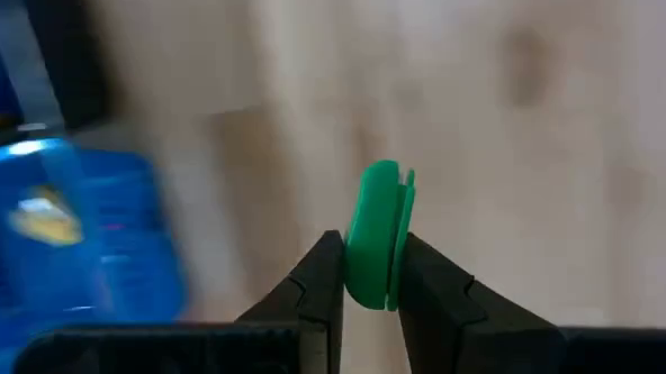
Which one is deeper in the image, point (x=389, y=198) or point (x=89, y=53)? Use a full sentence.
Given point (x=89, y=53) and point (x=389, y=198), the farther one from the lens is point (x=89, y=53).
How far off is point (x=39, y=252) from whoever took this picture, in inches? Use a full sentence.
In camera coordinates, point (x=39, y=252) has a depth of 9 inches.
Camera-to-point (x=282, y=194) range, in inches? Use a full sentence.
The camera depth at point (x=282, y=194) is 7 inches.
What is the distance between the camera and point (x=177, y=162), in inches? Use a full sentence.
Along the camera's viewing axis, point (x=177, y=162) is 8 inches out.
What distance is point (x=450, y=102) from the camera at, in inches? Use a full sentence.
In camera coordinates, point (x=450, y=102) has a depth of 6 inches.
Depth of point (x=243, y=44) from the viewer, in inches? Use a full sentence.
The camera sees point (x=243, y=44) at a depth of 7 inches.
